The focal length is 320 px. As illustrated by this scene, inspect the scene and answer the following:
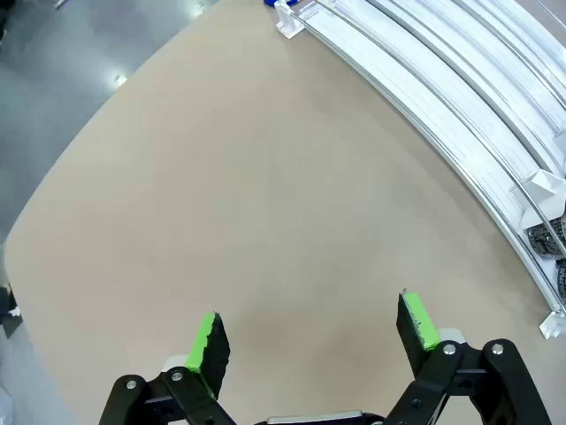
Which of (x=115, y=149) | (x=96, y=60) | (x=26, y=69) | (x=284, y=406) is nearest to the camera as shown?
(x=284, y=406)

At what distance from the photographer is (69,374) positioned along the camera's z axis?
29.1cm

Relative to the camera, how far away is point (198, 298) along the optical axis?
10.38 inches

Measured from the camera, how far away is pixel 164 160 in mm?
284

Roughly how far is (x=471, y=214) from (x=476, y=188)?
0.070ft

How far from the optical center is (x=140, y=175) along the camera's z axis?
0.289 meters

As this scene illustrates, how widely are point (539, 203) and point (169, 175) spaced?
1.048 ft

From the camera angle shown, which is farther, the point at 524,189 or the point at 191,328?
the point at 191,328

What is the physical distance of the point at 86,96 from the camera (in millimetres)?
1458

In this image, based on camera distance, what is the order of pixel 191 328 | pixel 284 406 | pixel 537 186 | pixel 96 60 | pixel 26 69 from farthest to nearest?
pixel 26 69 → pixel 96 60 → pixel 191 328 → pixel 284 406 → pixel 537 186

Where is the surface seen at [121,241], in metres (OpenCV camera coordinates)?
(-0.157, 0.024, 0.286)

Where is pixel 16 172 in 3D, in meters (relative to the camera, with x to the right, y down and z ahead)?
(-1.714, -0.287, 1.543)

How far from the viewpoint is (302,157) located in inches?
10.13

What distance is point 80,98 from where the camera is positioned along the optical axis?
4.815 feet

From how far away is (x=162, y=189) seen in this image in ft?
0.924

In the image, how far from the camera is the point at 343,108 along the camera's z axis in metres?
0.254

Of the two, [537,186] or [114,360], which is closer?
[537,186]

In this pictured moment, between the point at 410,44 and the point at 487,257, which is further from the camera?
the point at 410,44

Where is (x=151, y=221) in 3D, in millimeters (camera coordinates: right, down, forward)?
(-121, 5, 281)

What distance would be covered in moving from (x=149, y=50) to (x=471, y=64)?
1.615 meters

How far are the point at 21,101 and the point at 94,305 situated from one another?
2329 mm

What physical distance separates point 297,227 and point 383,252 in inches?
2.75

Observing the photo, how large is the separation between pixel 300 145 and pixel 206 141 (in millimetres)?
85
